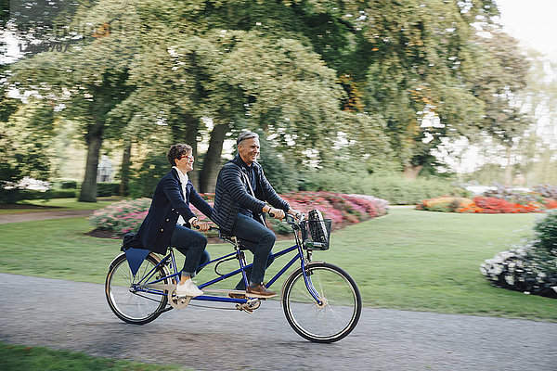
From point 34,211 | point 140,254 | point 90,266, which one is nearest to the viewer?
point 140,254

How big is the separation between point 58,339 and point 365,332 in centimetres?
286

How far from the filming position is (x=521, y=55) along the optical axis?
1149 inches

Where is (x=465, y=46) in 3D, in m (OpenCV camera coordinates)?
(5.98, -4.44, 16.97)

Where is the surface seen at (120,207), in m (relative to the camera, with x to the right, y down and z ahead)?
(-4.20, 0.58, 14.09)

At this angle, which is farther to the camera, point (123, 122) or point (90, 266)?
point (123, 122)

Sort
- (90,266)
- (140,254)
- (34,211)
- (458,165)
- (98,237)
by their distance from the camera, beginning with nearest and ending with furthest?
(140,254) → (90,266) → (98,237) → (34,211) → (458,165)

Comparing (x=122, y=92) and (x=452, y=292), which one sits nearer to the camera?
(x=452, y=292)

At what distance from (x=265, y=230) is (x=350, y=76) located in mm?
13860

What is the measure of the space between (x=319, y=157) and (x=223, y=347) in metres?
10.7

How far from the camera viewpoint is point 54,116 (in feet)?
68.1

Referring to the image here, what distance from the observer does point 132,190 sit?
62.5ft

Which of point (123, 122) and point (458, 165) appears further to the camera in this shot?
point (458, 165)

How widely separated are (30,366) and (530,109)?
34.8 m

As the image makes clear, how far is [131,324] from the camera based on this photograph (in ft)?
18.2

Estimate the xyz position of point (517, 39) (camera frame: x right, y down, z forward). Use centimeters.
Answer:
(1315, -805, 2920)

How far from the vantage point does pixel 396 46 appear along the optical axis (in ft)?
53.5

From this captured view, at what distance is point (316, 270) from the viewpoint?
498 cm

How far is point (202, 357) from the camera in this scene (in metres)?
4.36

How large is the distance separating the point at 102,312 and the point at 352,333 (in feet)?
9.19

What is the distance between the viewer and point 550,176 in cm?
3453

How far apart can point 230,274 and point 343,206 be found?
43.5ft

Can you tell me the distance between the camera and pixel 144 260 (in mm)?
5473
